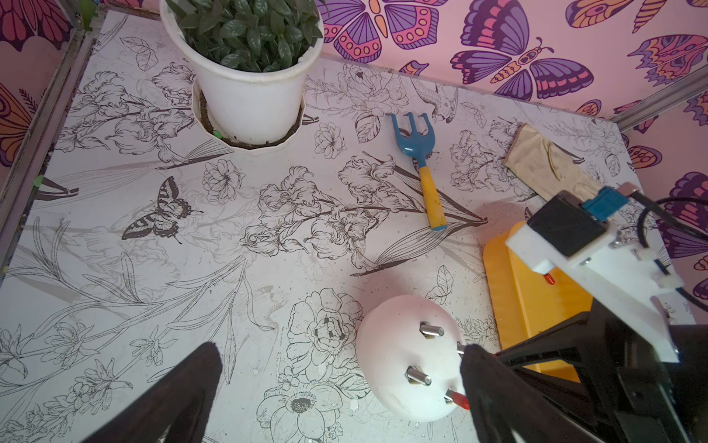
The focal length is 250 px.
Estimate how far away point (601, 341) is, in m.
0.147
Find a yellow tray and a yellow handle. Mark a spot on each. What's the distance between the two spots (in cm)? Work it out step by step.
Yellow tray: at (537, 296), depth ~ 41.8 cm
Yellow handle: at (436, 213), depth ~ 39.6 cm
Gap across the image ~ 22.2 cm
Depth gap = 41.8 - 39.6 = 2.2 cm
Straight-line distance = sqrt(gap across the image**2 + depth gap**2) = sqrt(22.2**2 + 2.2**2) = 22.3 cm
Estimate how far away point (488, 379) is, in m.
0.081
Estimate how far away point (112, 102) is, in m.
0.349
